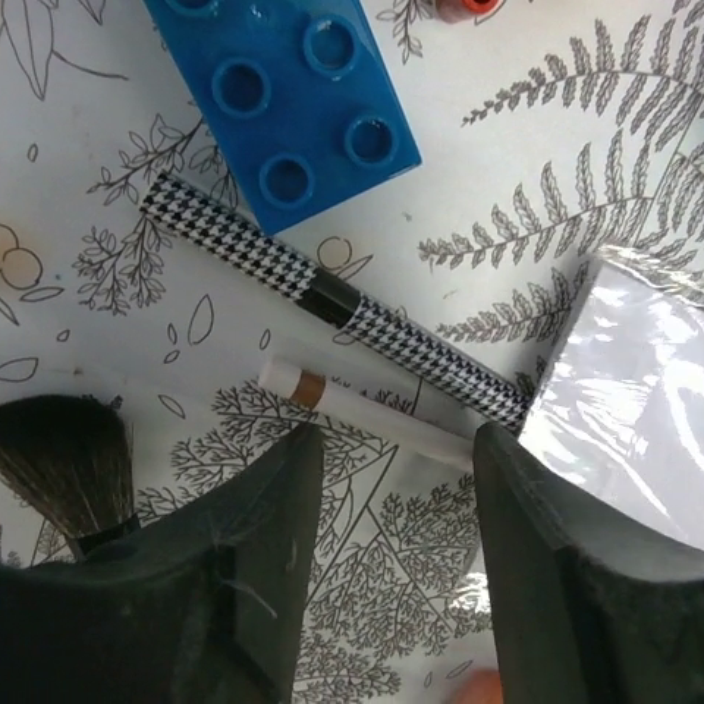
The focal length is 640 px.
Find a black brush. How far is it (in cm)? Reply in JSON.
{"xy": [50, 440], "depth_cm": 12.5}
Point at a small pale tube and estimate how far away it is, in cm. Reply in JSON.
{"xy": [297, 385], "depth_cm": 14.1}
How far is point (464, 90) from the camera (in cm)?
13.1
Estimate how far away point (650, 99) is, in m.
0.140
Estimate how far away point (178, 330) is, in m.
0.136
